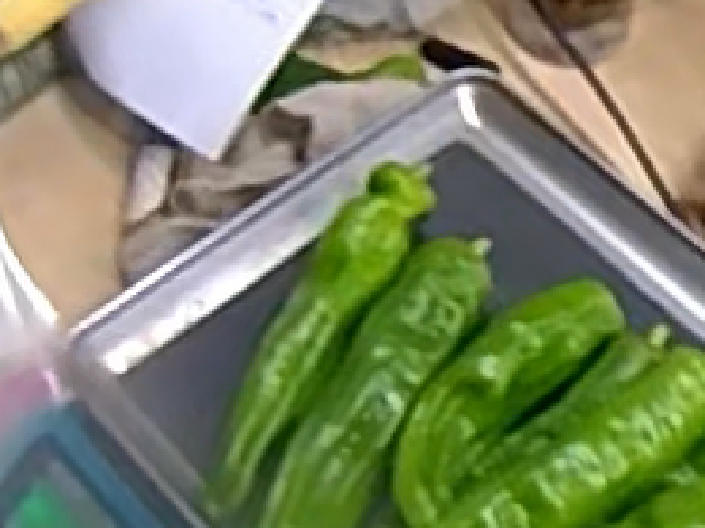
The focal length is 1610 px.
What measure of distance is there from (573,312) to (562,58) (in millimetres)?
349

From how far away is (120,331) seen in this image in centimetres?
66.2

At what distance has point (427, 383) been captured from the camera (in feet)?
2.019

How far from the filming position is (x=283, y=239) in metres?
0.694

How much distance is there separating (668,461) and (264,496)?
15.0 centimetres

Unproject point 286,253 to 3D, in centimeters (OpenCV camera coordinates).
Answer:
(-2.8, -0.5, 69.2)

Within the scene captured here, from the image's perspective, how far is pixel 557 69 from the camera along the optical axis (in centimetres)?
92.9

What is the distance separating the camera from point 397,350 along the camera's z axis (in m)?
0.623

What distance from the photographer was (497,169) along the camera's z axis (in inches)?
28.49

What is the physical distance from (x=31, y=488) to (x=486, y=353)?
7.64 inches

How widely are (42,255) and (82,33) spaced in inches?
4.74

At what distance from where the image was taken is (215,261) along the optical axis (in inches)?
26.70

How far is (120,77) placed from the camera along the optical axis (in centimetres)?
83.0

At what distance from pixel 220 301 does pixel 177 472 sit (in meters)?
0.078

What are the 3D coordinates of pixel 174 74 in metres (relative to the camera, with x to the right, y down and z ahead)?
(-0.090, -0.097, 0.824)

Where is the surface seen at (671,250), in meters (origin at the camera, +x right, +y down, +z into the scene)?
(0.137, -0.006, 0.684)

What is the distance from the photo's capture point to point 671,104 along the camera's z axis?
93.8 cm
